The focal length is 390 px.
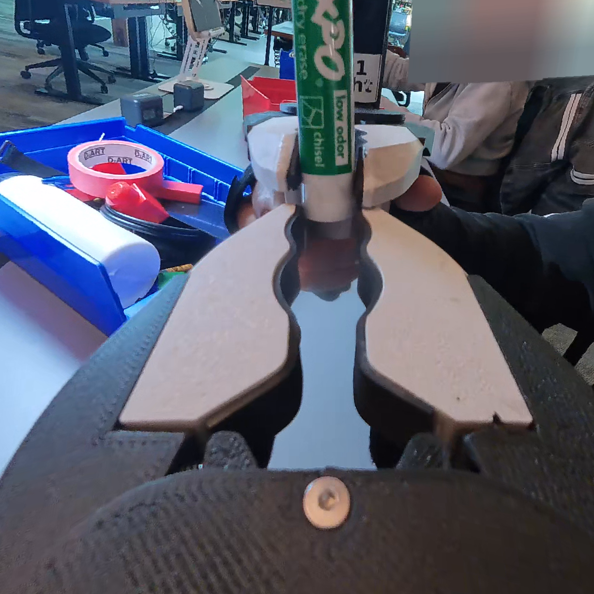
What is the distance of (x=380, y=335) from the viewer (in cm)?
7.9

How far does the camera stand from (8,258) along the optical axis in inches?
17.36

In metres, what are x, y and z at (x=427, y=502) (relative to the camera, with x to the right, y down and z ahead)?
(0.017, 0.025, 0.054)

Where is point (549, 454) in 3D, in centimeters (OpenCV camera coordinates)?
(3.9, 2.3, 6.1)

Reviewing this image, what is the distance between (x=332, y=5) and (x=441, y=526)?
115mm

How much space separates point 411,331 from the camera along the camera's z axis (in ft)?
0.262

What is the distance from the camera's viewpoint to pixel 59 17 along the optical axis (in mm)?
2584

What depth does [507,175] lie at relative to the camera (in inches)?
39.59

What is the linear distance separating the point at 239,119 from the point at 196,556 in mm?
1005

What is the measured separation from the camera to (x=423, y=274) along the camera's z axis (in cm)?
9.2

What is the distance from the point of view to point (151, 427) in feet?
0.226

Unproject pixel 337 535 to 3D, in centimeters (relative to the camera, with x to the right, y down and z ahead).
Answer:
(0.5, 2.8, 5.2)

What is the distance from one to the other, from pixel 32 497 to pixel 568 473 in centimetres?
7.6

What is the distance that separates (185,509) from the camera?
56 millimetres

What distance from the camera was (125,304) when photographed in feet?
1.292
